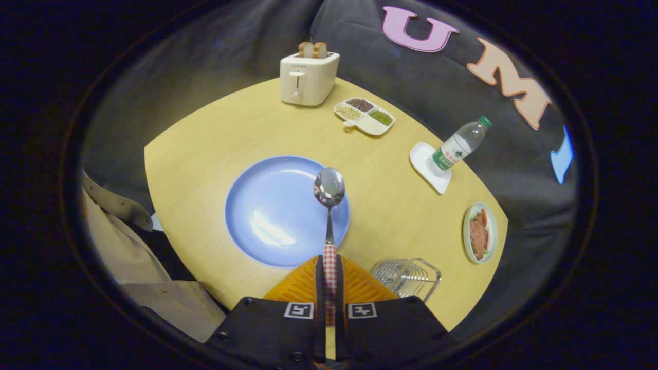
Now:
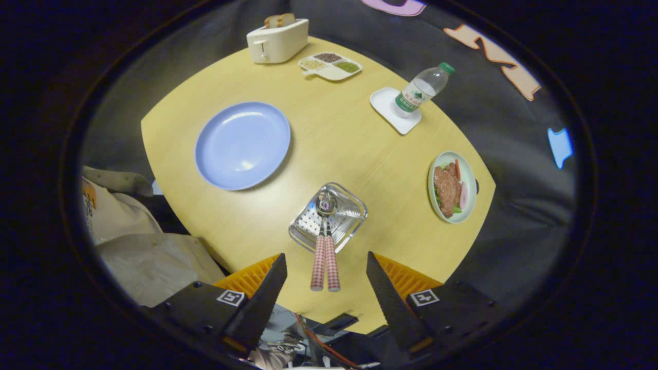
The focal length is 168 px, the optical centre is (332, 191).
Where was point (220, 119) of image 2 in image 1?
[254, 173]
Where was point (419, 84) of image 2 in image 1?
[459, 141]
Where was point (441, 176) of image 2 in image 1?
[474, 227]
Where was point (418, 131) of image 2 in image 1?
[450, 188]
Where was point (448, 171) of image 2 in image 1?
[478, 221]
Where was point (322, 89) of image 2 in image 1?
[362, 145]
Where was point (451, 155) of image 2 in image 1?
[478, 206]
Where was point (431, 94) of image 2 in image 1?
[468, 150]
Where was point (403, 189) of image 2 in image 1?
[445, 245]
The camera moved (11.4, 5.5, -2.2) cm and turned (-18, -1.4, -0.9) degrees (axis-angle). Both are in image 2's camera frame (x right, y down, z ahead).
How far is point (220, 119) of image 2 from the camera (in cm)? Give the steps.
Match in image 1: (254, 173)
Lens distortion: too large to triangulate
Depth ≈ 28.8 cm
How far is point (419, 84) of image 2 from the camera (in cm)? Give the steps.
Match in image 1: (459, 141)
Lens distortion: too large to triangulate
Depth ≈ 24.9 cm
